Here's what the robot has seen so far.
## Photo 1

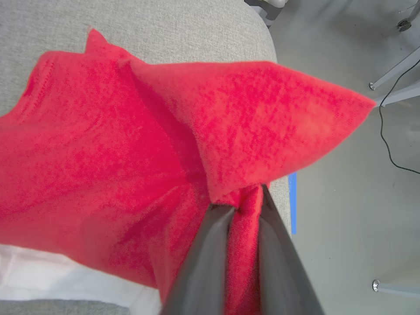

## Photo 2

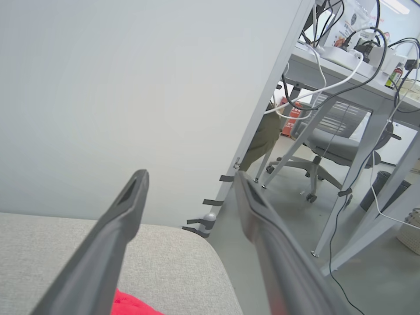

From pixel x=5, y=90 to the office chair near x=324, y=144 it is 160 cm.
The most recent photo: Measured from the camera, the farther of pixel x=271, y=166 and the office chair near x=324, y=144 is pixel x=271, y=166.
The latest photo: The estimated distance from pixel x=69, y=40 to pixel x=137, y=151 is 27 cm.
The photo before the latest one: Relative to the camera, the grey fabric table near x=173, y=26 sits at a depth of 23 cm.
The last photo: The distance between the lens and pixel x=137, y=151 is 53 cm.
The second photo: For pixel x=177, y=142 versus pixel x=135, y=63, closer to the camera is pixel x=135, y=63.
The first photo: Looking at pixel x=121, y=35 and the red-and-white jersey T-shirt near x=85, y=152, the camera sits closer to the red-and-white jersey T-shirt near x=85, y=152.
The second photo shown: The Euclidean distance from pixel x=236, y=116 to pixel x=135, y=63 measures 27 cm.
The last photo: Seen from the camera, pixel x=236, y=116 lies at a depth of 55 cm.
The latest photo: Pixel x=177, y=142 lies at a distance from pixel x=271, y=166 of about 142 cm.
